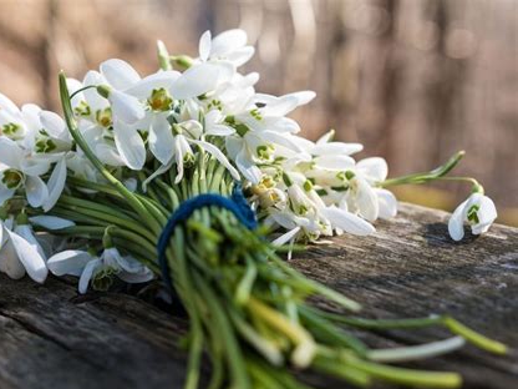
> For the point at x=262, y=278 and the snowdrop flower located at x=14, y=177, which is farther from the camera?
The snowdrop flower located at x=14, y=177
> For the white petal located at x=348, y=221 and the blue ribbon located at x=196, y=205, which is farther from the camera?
The white petal
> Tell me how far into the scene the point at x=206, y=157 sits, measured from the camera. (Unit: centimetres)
Approximately 41.6 centimetres
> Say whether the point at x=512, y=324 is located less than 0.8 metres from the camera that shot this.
Yes
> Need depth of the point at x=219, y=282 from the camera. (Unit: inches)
Approximately 13.2 inches
